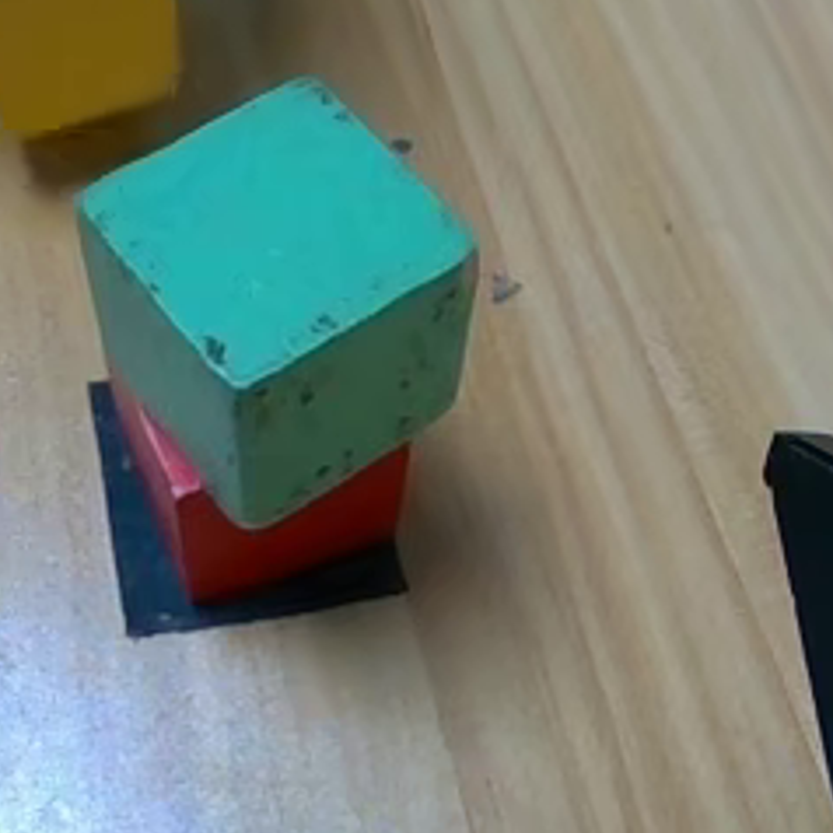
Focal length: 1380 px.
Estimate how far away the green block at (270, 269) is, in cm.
20.1
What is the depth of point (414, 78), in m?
0.32
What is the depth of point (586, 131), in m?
0.30
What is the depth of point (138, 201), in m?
0.19
